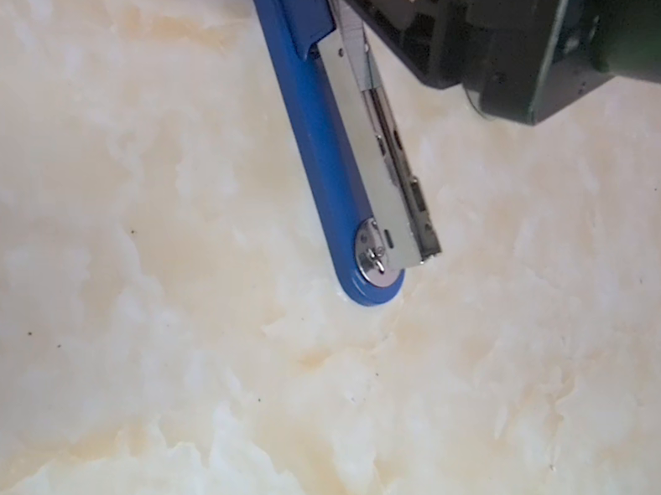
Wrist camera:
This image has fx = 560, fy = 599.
- distance between the spot at (329, 423) and the spot at (415, 270) (mm): 84
- distance between the spot at (295, 125) and the spot at (298, 208) (mm): 33
- distance between the spot at (536, 237) and the spot at (536, 470) (mm): 120
- nearest to cam (the spot at (659, 8)|the spot at (298, 208)): spot at (659, 8)
